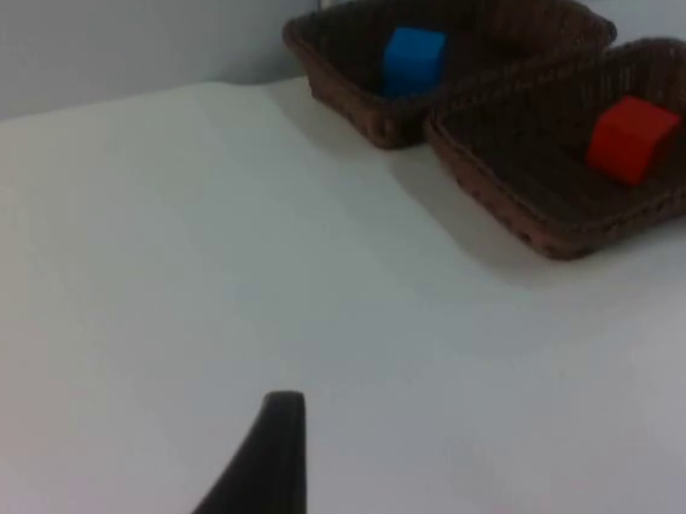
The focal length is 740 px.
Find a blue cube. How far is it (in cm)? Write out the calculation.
Pixel: (413, 60)
Edge pixels: (385, 61), (441, 66)
Size in pixels = √((441 - 385)² + (66 - 61)²) = 56 px
True size ≈ 5.2 cm
Distance from the camera = focal length · true size / size in pixels = 740 · 5.2 / 56 = 68.7 cm
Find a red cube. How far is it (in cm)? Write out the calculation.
Pixel: (631, 134)
Edge pixels: (610, 177), (647, 103)
Size in pixels = √((647 - 610)² + (177 - 103)²) = 83 px
True size ≈ 6.8 cm
Distance from the camera = focal length · true size / size in pixels = 740 · 6.8 / 83 = 60.6 cm
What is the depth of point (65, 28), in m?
0.705
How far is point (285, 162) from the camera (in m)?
0.689
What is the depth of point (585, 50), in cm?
69.4
